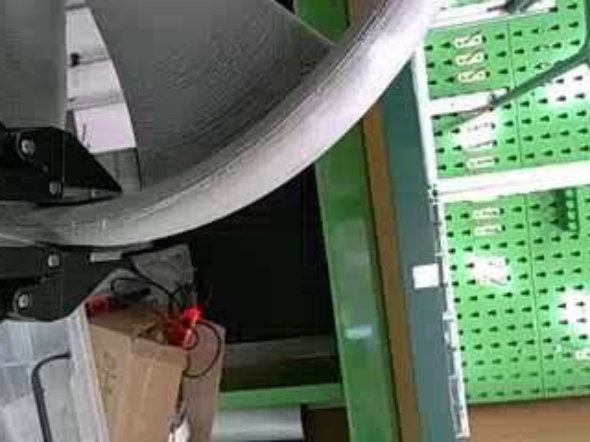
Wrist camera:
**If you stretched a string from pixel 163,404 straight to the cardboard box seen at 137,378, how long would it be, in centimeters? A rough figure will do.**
6cm.

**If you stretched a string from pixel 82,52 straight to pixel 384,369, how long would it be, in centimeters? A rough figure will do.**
89cm.

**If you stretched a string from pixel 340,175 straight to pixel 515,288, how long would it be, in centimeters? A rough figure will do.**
98cm.

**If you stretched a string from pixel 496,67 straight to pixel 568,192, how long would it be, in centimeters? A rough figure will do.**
41cm.

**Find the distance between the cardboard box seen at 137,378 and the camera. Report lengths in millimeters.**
693mm.

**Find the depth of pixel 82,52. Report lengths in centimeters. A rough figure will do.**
87cm.

